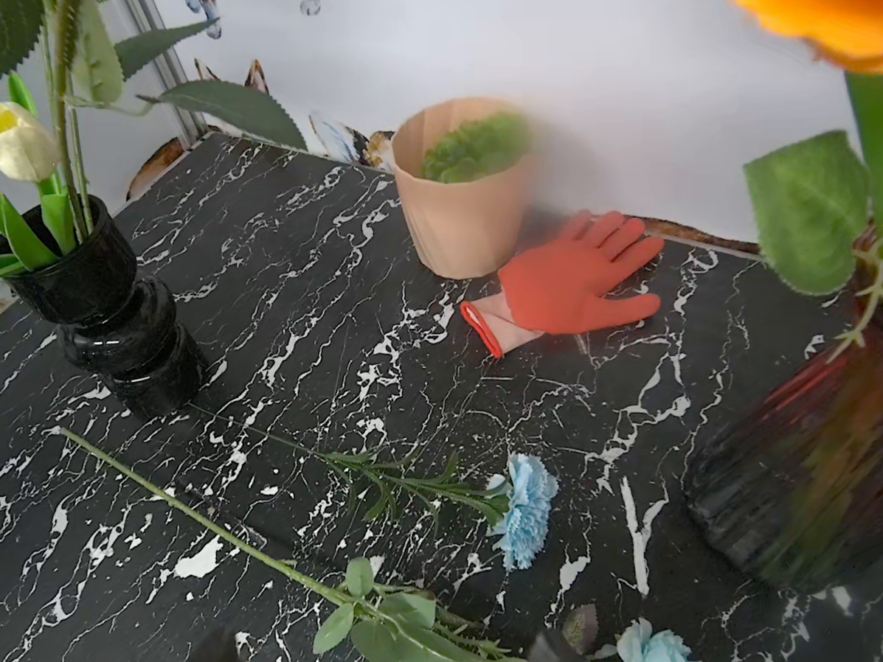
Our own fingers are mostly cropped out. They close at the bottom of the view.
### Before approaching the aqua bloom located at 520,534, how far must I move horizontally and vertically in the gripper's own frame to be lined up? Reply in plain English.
To center the aqua bloom located at 520,534 on the tool axis, the gripper moves 3.4 inches to the right and 5.8 inches down.

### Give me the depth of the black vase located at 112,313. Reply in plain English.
Estimated at 15.9 inches.

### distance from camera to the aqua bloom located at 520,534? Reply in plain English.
It's roughly 12.8 inches from the lens.

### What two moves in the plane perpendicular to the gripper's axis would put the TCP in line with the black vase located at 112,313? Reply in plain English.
Move the gripper 8.9 inches to the left and 2.1 inches down.

